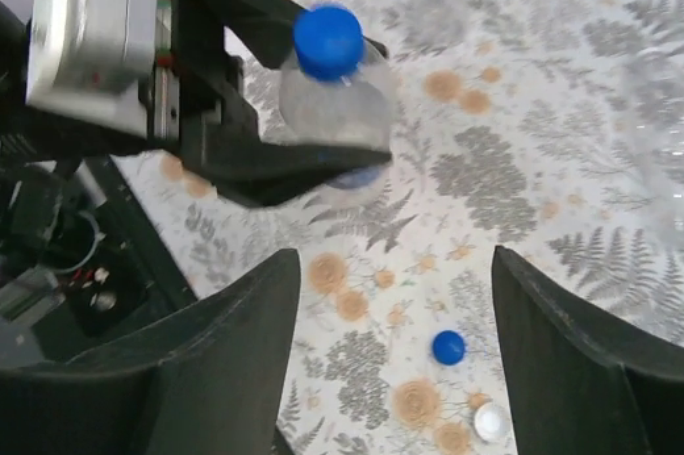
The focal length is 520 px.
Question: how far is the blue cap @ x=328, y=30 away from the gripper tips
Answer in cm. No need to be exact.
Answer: 12

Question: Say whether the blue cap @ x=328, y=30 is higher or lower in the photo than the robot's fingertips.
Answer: higher

